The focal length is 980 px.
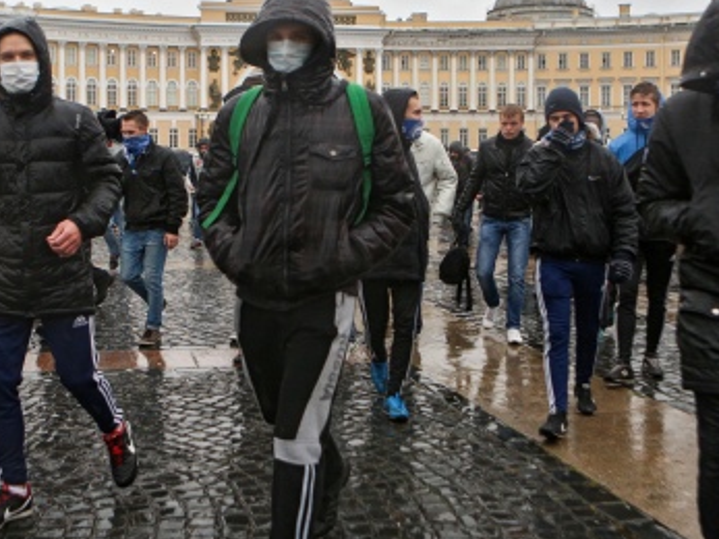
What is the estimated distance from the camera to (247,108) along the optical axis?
3326mm

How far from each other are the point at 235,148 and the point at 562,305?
8.88ft

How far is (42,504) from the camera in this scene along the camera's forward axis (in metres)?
4.11

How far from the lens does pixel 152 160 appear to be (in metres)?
8.23

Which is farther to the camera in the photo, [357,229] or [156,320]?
[156,320]

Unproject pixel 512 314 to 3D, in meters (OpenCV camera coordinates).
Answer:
(1.26, 0.37, 8.26)

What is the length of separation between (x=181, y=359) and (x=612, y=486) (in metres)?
3.85

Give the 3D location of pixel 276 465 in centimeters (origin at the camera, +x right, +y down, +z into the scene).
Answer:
(-28, 65, 324)

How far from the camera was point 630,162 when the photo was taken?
24.0 feet

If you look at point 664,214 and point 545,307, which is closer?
point 664,214

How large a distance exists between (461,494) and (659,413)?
6.61 ft

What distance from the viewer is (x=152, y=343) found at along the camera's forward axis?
7989mm

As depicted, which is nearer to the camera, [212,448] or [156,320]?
[212,448]

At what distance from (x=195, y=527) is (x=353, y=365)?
3.47m

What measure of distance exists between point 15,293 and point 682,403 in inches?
161

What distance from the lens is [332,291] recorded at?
323 centimetres

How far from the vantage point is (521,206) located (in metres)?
8.29

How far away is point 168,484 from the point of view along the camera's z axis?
14.4ft

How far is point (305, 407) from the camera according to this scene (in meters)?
3.20

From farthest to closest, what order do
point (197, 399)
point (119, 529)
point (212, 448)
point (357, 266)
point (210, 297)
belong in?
point (210, 297)
point (197, 399)
point (212, 448)
point (119, 529)
point (357, 266)

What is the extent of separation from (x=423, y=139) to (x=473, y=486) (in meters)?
3.51

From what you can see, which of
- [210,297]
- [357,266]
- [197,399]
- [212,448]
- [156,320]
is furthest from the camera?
[210,297]

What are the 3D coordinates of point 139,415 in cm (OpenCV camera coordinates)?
(-129, 86, 567)
